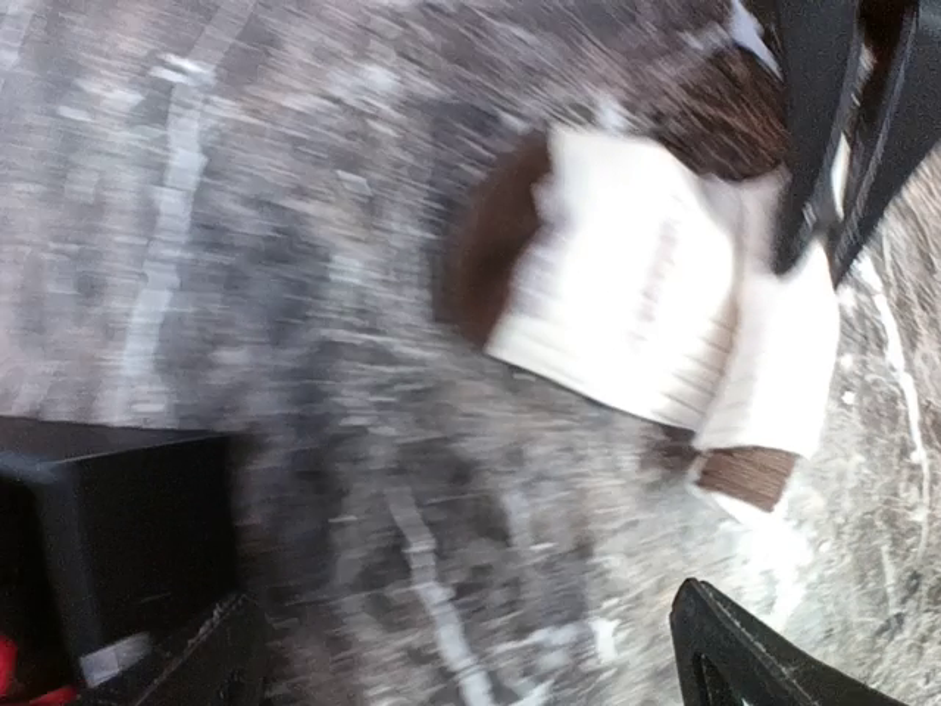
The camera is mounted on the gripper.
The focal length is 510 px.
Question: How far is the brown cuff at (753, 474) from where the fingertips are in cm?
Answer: Approximately 7.0 cm.

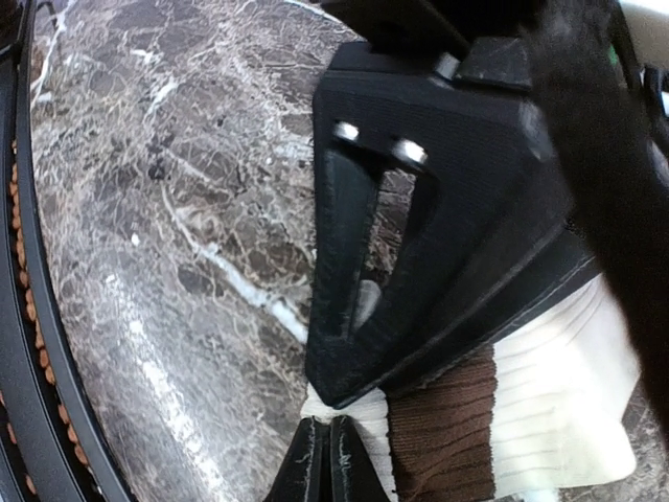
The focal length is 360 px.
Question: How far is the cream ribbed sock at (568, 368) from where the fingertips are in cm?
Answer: Approximately 9.9 cm.

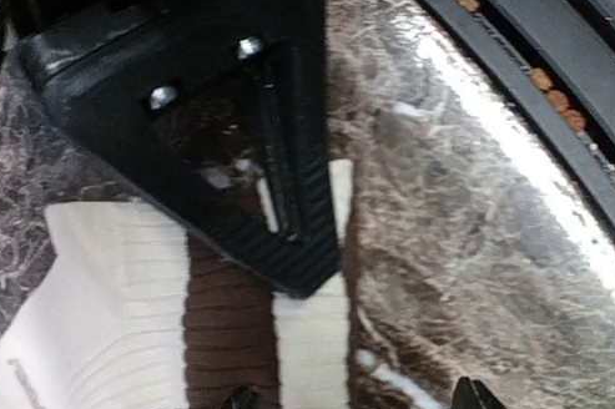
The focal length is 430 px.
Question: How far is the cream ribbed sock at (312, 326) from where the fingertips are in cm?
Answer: Approximately 3.1 cm.

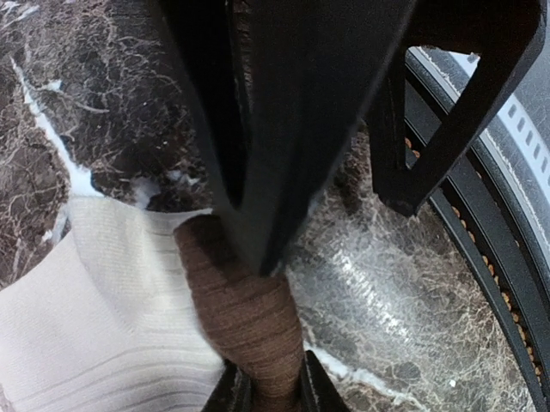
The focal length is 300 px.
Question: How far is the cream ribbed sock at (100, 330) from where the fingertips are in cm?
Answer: Approximately 6.3 cm.

